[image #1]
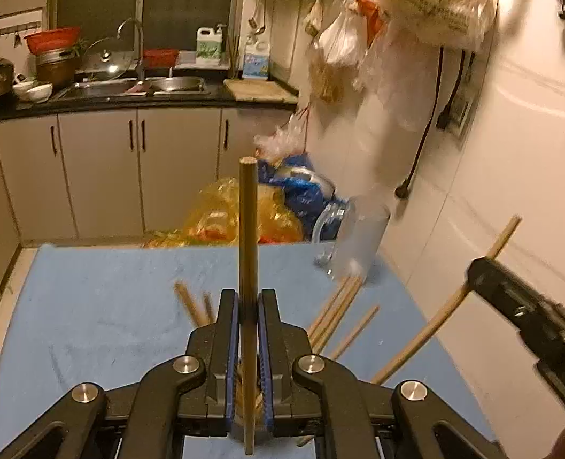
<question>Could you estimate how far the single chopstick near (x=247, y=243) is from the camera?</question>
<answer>4.0 inches</answer>
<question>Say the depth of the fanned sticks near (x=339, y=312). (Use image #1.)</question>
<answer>11.8 inches</answer>
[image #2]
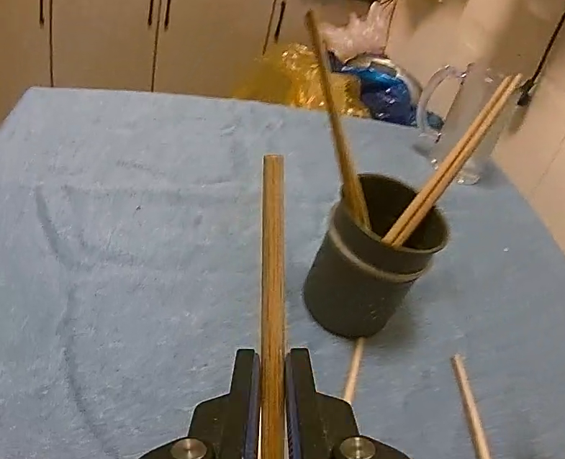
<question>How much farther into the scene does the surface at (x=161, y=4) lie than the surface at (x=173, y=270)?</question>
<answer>35.0 inches</answer>
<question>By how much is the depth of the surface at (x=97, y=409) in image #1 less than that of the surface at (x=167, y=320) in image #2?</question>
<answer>9.5 inches</answer>
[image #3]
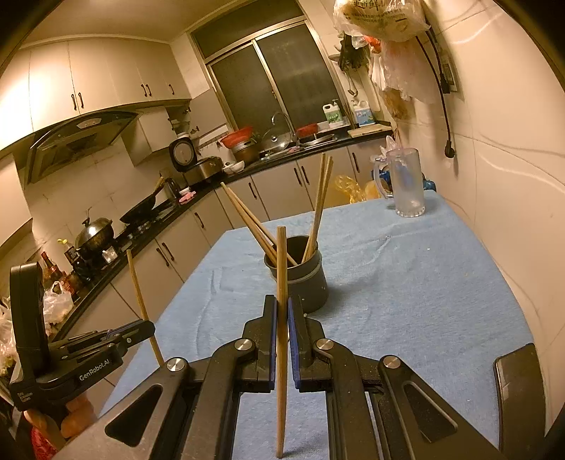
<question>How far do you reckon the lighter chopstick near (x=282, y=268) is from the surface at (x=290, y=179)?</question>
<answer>57.3 inches</answer>
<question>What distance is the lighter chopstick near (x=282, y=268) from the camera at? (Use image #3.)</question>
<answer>4.5 inches</answer>
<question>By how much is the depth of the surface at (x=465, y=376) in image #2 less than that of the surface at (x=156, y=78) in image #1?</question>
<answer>44.8 inches</answer>
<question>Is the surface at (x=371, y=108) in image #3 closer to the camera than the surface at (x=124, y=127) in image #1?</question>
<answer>no</answer>
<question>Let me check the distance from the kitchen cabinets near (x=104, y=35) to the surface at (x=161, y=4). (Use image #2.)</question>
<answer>8.5 inches</answer>
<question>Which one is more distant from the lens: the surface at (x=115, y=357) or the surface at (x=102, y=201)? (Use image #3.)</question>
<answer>the surface at (x=102, y=201)</answer>
